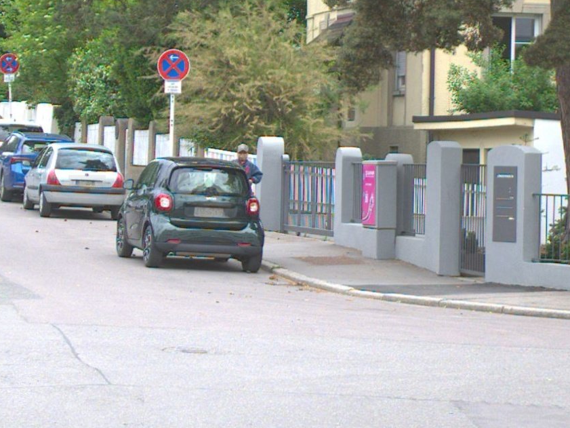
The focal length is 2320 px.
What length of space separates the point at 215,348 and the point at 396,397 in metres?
3.58

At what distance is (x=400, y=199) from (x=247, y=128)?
584 inches

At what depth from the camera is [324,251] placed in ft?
117

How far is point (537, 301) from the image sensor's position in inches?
1084

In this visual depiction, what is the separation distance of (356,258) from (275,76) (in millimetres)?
14198

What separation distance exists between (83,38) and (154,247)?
2390cm

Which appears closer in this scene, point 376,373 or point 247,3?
point 376,373

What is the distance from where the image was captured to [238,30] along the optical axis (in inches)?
1873

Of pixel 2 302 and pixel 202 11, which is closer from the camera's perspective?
pixel 2 302

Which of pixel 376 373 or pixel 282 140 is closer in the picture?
pixel 376 373

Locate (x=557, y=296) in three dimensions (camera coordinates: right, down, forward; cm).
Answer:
(331, 99, 2833)

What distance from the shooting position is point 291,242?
38379 millimetres

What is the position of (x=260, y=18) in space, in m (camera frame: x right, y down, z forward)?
(-0.50, -3.99, 47.79)

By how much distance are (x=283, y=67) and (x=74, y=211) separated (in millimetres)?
7077

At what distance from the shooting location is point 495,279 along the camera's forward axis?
31406 mm

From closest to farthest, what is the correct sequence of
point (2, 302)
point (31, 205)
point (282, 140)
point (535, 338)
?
point (535, 338)
point (2, 302)
point (282, 140)
point (31, 205)

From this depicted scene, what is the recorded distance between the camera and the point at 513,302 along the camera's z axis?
27.4 m

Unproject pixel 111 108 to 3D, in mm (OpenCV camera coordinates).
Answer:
(-4687, -2817, 62622)

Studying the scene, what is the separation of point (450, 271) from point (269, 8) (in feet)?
56.8

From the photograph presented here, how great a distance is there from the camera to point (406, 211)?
1327 inches

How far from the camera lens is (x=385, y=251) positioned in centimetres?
3438

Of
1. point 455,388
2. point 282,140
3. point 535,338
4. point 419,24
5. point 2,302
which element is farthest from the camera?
point 282,140

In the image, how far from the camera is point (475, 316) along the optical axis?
25.9 meters
